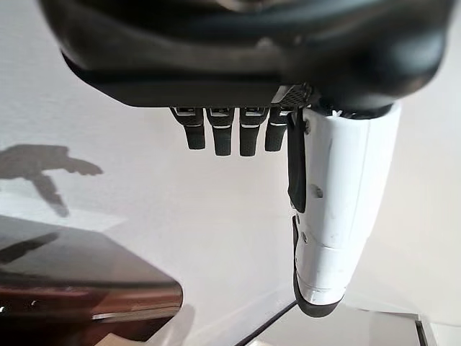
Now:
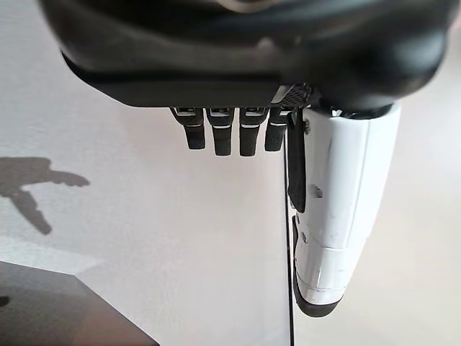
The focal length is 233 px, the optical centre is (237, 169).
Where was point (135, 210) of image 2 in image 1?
[149, 174]
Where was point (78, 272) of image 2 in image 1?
[105, 229]
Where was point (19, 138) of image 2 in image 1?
[34, 110]
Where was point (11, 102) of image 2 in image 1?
[20, 76]
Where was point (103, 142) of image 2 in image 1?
[111, 110]
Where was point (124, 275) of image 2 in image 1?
[145, 232]
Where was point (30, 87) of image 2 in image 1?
[35, 60]
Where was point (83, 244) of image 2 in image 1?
[105, 205]
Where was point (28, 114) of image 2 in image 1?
[38, 87]
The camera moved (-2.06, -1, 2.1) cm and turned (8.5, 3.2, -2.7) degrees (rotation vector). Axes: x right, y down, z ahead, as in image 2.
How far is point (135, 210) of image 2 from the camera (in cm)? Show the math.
Match in image 1: (149, 174)
Lens distortion: small
Without the rotation = (149, 174) rotated by (-8.5, -3.2, 2.7) degrees = (132, 205)
Shift in y = 205 − 210 = -5 px, too small to triangulate
Depth ≈ 63.5 cm
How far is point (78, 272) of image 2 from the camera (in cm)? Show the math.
Match in image 1: (105, 229)
Lens distortion: small
Without the rotation = (105, 229) rotated by (-8.5, -3.2, 2.7) degrees = (76, 263)
Shift in y = 263 − 272 = -9 px, too small to triangulate
Depth ≈ 51.3 cm
